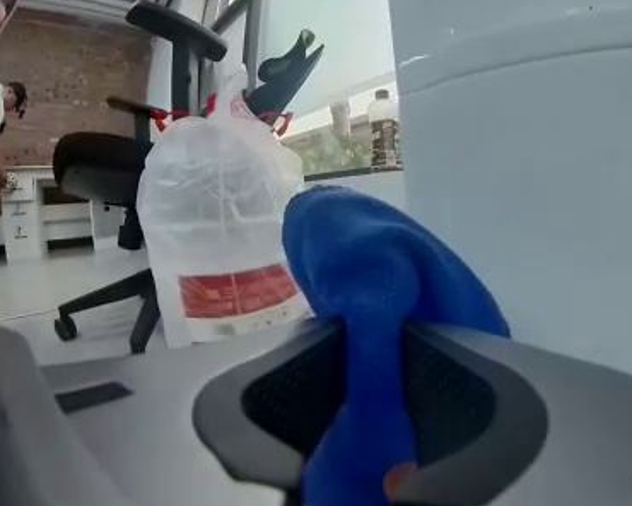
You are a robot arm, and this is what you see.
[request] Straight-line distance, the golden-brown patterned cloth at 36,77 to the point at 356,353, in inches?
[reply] not found
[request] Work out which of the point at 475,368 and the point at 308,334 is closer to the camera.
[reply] the point at 475,368
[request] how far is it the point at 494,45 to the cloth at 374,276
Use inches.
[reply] 5.4 inches
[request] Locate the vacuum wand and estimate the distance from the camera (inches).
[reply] not in view
